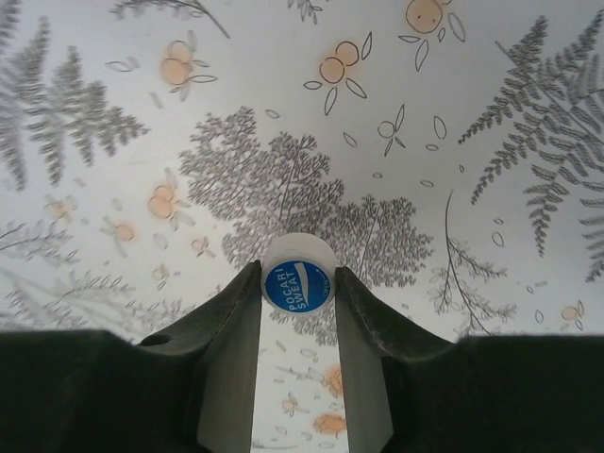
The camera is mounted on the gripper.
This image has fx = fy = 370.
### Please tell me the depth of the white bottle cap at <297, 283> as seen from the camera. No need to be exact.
about 139mm

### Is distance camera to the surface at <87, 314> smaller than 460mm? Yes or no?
yes

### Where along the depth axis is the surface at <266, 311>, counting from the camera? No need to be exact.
about 192mm

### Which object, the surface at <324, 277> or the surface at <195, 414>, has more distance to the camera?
the surface at <324, 277>

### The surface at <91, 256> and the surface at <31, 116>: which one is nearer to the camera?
the surface at <31, 116>

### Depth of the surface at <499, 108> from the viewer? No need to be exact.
about 143mm

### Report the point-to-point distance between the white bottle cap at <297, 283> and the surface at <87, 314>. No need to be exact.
about 134mm

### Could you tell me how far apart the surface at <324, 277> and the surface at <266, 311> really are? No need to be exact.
about 65mm

